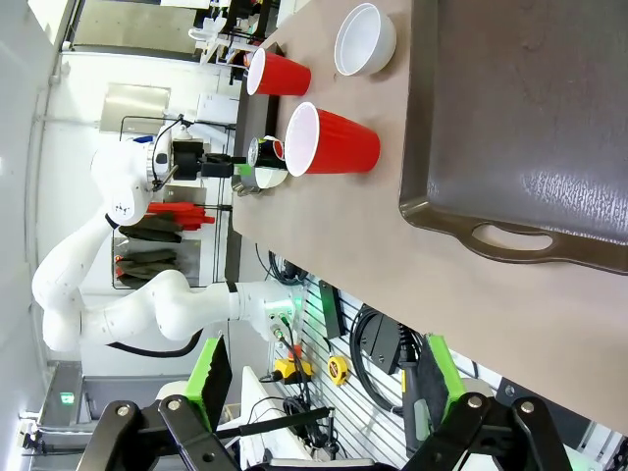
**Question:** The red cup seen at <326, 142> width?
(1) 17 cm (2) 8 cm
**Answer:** 2

